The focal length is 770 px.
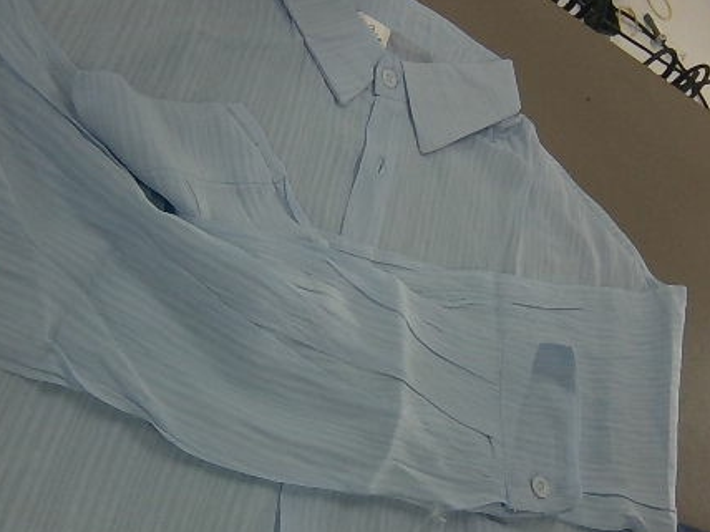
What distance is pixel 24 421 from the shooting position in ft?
1.004

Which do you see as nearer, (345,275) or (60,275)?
(60,275)

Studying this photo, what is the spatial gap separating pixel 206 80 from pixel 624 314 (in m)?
0.331

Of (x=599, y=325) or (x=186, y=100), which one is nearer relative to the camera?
(x=186, y=100)

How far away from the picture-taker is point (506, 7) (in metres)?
0.618

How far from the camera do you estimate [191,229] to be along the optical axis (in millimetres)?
362

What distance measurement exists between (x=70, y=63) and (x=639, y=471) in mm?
415

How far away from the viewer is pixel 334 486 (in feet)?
1.226

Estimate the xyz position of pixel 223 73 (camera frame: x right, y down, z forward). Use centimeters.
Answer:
(-7.3, -10.7, 43.3)

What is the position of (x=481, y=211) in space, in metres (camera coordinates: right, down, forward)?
(0.083, -0.036, 0.517)

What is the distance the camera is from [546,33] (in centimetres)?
63.8

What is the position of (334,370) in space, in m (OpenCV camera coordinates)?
(-0.011, 0.053, 0.392)

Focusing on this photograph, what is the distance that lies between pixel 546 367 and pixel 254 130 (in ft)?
0.764

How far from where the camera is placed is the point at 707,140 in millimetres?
731

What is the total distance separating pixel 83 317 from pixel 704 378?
0.471 m

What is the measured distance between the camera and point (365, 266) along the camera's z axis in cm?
43.5

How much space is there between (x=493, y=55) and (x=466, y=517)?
331 millimetres

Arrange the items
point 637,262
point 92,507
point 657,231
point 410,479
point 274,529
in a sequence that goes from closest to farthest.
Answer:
1. point 92,507
2. point 274,529
3. point 410,479
4. point 637,262
5. point 657,231

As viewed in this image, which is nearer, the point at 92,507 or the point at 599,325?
the point at 92,507

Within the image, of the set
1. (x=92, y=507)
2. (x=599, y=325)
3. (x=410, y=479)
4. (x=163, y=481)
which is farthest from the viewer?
(x=599, y=325)

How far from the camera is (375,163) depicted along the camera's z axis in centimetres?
47.5

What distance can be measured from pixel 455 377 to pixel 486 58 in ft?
0.809

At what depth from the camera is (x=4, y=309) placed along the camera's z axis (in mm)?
313
